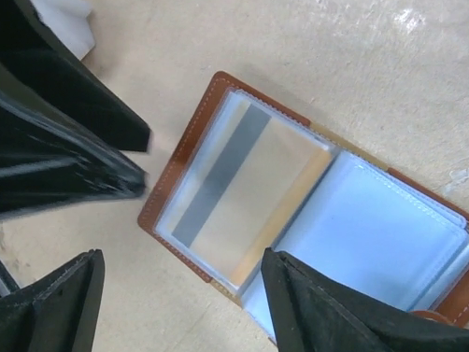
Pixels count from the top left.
Question: how far left or right do the fingers have to go to be in line with the card holder at column 455, row 271
Report lengths in meters. Just the number. Positive means right.
Answer: +0.105

